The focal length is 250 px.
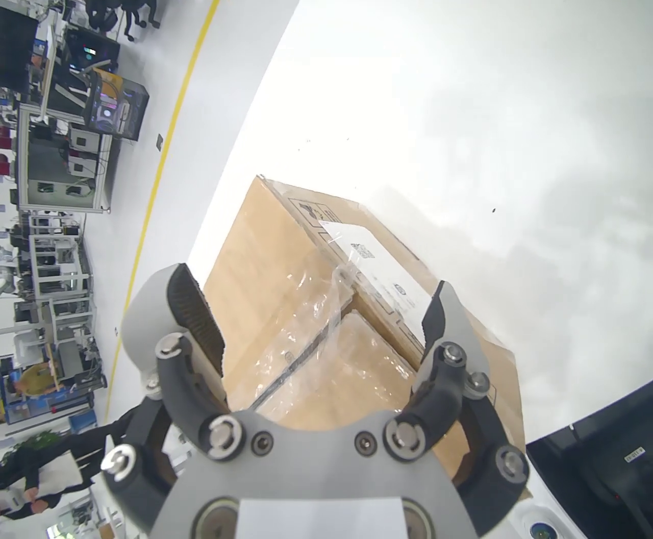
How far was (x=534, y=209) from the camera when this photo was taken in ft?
0.706

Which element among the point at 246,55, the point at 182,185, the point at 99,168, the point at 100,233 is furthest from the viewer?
the point at 100,233

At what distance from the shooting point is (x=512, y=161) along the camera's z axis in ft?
0.724

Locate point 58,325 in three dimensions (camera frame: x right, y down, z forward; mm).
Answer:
(-4471, 930, 3922)

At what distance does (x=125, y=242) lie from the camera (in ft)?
8.925

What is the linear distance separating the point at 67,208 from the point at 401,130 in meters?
3.910

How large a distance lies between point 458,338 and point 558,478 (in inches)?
25.38

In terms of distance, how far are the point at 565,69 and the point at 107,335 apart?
5.016 metres

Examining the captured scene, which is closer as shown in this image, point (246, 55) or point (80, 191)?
point (246, 55)

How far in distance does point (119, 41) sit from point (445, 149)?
411.4 centimetres

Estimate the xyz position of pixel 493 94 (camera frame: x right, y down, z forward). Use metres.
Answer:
(0.170, -0.172, 0.221)

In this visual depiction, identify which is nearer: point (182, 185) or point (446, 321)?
point (446, 321)

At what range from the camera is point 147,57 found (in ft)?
6.828

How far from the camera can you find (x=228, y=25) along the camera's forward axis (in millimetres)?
1382

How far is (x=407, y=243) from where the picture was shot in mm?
284

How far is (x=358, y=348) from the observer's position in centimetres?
13.8

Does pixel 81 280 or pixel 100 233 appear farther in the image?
pixel 81 280

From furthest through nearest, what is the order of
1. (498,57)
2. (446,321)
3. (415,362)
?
(498,57) → (415,362) → (446,321)

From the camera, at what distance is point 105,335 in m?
3.734

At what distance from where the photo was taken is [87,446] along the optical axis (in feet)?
5.025

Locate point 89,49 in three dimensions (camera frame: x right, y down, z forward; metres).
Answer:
(-2.520, -2.459, 2.354)

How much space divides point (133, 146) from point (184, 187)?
3.923 feet

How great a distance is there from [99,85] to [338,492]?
10.001 ft
